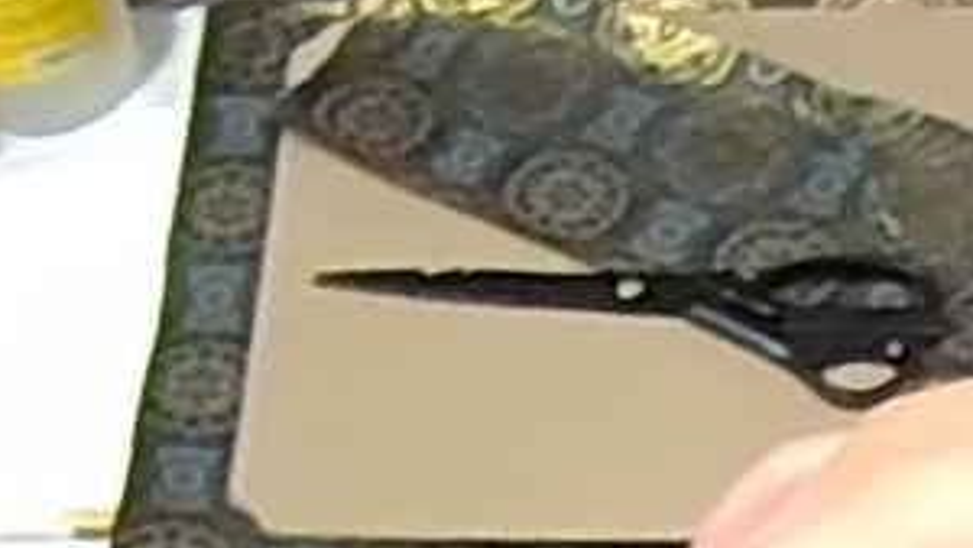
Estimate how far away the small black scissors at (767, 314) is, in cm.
86.7
